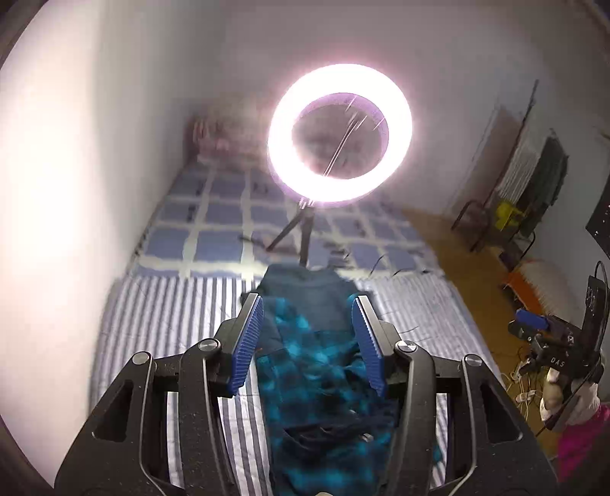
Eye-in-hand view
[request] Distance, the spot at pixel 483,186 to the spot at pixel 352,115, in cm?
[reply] Approximately 254.7 cm.
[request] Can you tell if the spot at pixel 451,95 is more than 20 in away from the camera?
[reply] Yes.
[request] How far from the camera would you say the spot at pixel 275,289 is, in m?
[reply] Approximately 0.488 m.
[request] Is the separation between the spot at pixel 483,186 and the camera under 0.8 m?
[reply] No.
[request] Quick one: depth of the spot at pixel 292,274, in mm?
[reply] Approximately 525 mm.
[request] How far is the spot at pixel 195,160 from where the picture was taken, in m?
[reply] Approximately 0.911 m.
